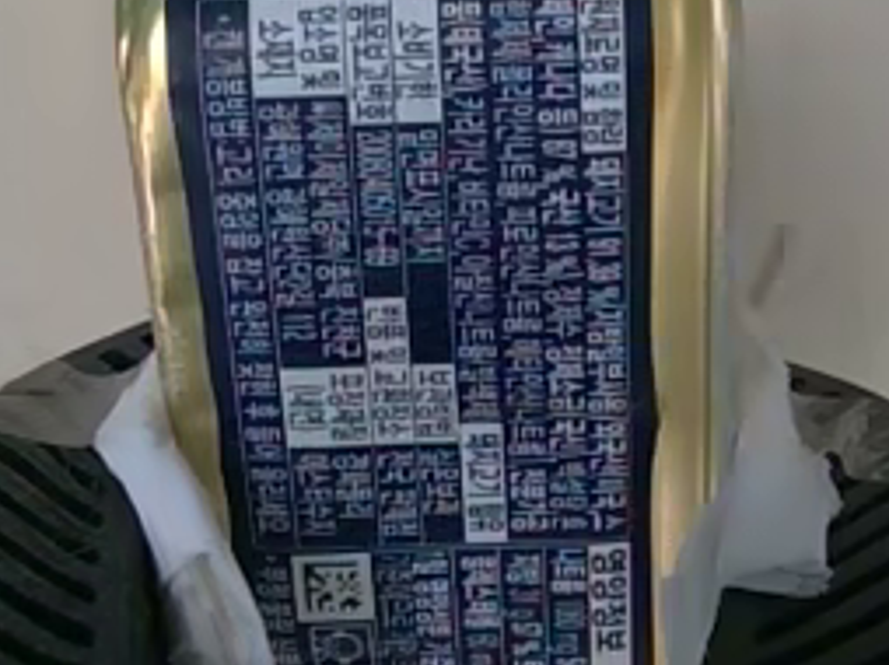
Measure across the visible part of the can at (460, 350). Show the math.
True size: about 4.3 cm
Endpoints: (159, 372), (725, 331)
Apparent size = sqrt((725 - 159)^2 + (372 - 331)^2) = 567 px
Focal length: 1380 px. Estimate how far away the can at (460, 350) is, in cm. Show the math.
Depth = focal length * true size / apparent size = 1380 * 4.3 / 567 = 10.5 cm
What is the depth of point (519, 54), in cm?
9.6
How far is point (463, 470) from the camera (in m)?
0.11
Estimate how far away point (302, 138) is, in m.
0.10
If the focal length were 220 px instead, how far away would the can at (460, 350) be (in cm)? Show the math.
Depth = focal length * true size / apparent size = 220 * 4.3 / 567 = 1.7 cm
